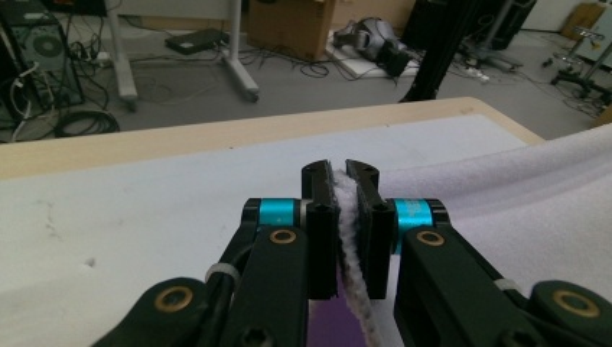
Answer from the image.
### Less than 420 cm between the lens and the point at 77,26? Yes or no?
yes

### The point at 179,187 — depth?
about 25 cm

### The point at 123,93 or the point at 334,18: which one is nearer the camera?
the point at 123,93

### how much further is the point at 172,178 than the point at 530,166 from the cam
about 6 cm

